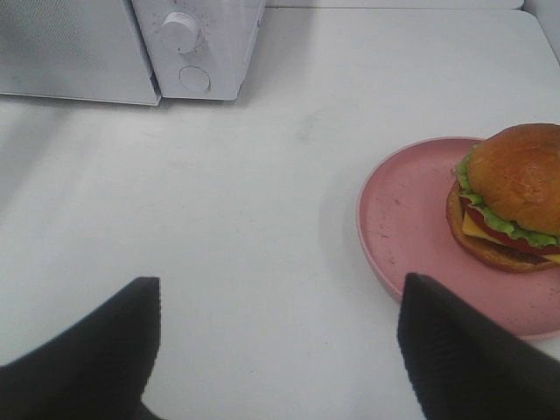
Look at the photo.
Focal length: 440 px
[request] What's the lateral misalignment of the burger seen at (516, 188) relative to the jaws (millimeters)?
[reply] right 180
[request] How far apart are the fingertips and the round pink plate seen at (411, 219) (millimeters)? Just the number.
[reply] 321
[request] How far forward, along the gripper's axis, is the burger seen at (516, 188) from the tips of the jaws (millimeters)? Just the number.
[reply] 202
